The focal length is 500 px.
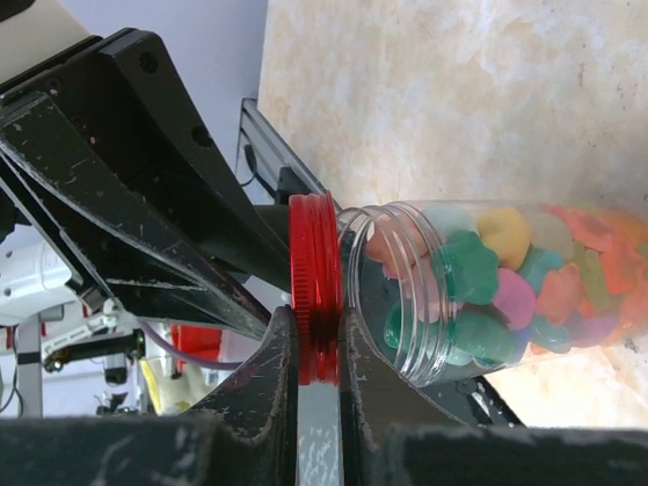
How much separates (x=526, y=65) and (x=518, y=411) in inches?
7.08

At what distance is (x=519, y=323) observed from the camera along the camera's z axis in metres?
0.16

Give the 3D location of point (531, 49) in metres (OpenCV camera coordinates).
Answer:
(0.103, -0.096, 0.244)

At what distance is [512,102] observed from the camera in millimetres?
258

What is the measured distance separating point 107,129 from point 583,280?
0.594 feet

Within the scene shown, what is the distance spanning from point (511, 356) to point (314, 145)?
0.37 meters

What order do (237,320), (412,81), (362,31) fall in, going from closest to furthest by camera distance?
(237,320) → (412,81) → (362,31)

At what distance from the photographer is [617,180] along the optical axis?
0.21m

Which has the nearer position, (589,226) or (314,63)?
(589,226)

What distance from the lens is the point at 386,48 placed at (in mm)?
371

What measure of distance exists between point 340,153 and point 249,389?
38.1 cm

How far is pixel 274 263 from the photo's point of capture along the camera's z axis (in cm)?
20.5

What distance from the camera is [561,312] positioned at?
0.538ft

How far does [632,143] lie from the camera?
0.20 metres

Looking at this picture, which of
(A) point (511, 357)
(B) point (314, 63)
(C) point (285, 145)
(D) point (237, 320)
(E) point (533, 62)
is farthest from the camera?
(C) point (285, 145)

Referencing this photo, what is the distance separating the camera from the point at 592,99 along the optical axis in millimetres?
214

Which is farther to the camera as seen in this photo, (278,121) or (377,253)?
(278,121)

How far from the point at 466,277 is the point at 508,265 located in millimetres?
17

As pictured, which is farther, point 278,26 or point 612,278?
point 278,26

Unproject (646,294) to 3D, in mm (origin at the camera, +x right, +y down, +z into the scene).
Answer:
(120, 19, 182)

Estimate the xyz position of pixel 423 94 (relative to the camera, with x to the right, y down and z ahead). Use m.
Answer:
(0.066, -0.098, 0.331)

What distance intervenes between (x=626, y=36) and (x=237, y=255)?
0.18 meters

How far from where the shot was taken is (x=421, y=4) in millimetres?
327
